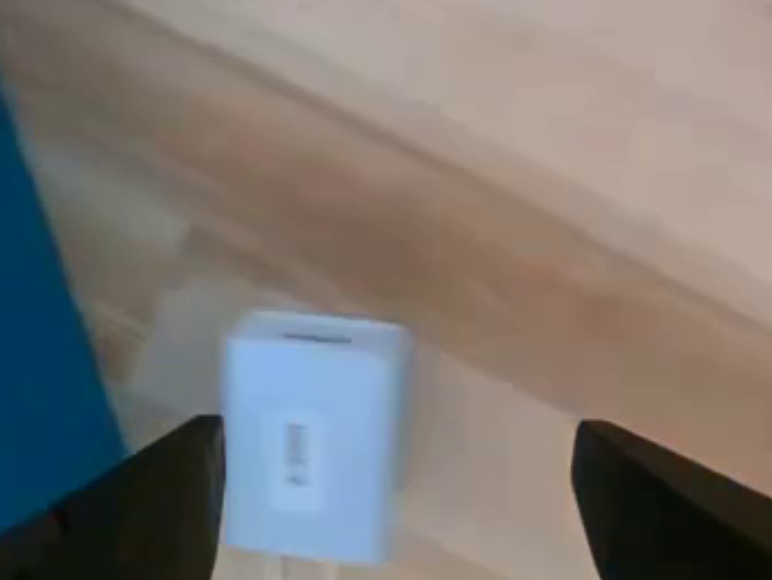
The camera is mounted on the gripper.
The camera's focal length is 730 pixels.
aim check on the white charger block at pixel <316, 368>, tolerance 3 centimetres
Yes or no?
Yes
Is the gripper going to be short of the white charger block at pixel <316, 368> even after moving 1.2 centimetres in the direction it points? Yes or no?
Yes
